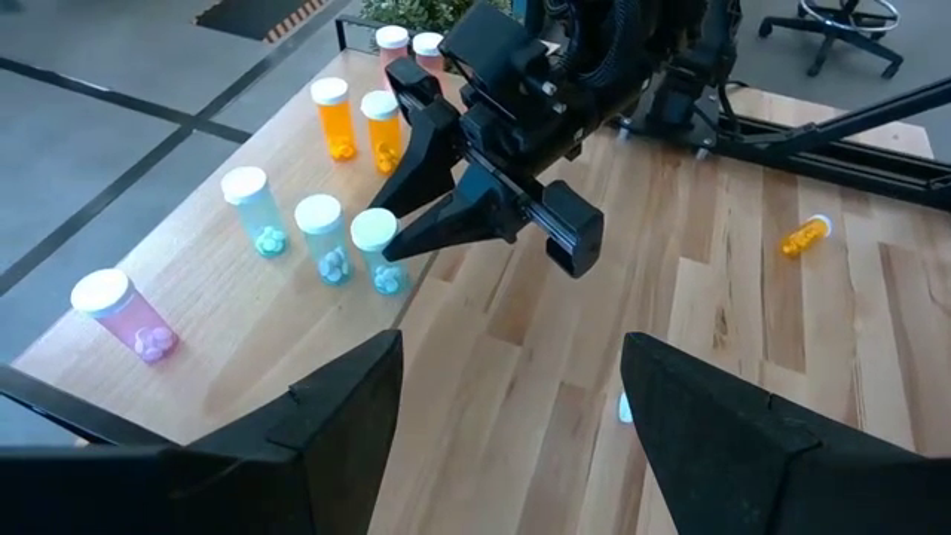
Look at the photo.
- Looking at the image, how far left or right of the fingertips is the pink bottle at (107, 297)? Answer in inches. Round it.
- For the pink bottle at (107, 297): 8 inches to the left.
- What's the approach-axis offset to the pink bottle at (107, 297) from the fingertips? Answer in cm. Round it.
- The pink bottle at (107, 297) is 12 centimetres ahead.
